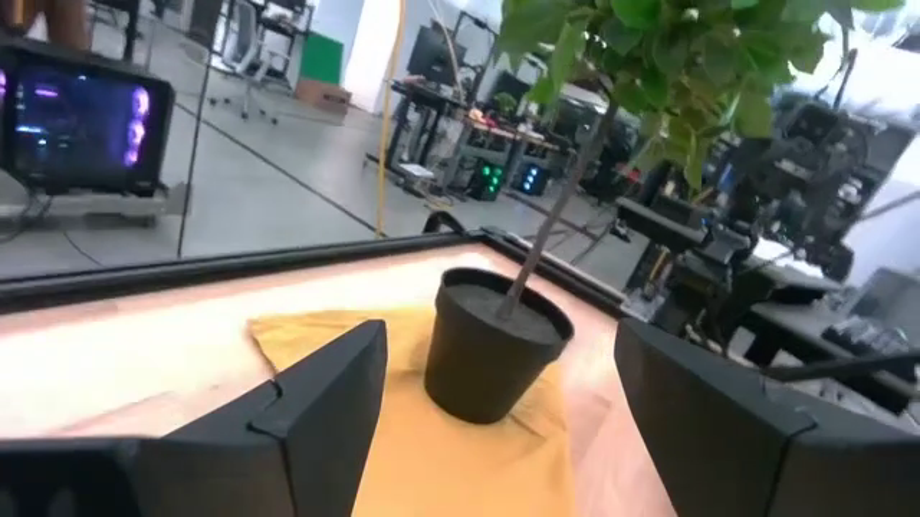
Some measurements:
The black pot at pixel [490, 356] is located 24.3 cm from the end effector's fingertips.
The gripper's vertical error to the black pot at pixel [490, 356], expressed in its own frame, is 12.9 cm down.
